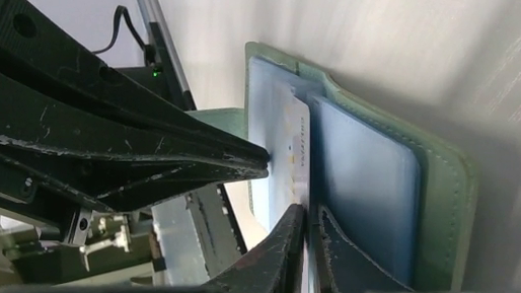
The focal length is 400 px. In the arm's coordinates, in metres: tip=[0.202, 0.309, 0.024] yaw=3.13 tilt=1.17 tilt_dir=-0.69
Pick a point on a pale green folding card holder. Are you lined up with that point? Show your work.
Pale green folding card holder: at (450, 178)
Spot straight below the gripper: (337, 205)
Gap right in the picture ~ 0.060 m
Gap up in the picture ~ 0.029 m
Picture right, in the arm's axes = (cos(yaw), sin(yaw)) = (cos(3.13), sin(3.13)) = (-1.000, 0.012)
Picture up, in the arm's axes = (-sin(yaw), cos(yaw)) = (-0.012, -1.000)
Move = gap right * picture right + gap up * picture up = 0.060 * (-1.000, 0.012) + 0.029 * (-0.012, -1.000) = (-0.060, -0.028) m
Target = tip + move = (0.202, 0.309) + (-0.060, -0.028) = (0.142, 0.281) m
Length of the move = sqrt((-0.060)**2 + (-0.028)**2) = 0.066 m
Lined up (within 0.02 m)? 0.066 >= 0.02, so no
